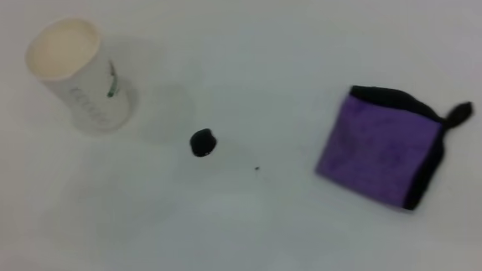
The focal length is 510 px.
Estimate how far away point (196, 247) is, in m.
0.536
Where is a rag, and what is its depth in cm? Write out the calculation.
Pixel: (382, 149)
Edges: (336, 116), (442, 159)
Size in pixels = √((442 - 336)² + (159 - 116)²) = 114 px
True size ≈ 11.9 cm
Distance from the camera = focal length × true size / size in pixels = 510 × 11.9 / 114 = 53.2 cm
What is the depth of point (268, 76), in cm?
61.9
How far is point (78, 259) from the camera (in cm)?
55.8
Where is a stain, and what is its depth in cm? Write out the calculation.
Pixel: (203, 143)
Edges: (191, 149), (215, 137)
Size in pixels = √((215 - 191)² + (149 - 137)²) = 27 px
True size ≈ 3.1 cm
Distance from the camera = focal length × true size / size in pixels = 510 × 3.1 / 27 = 58.6 cm
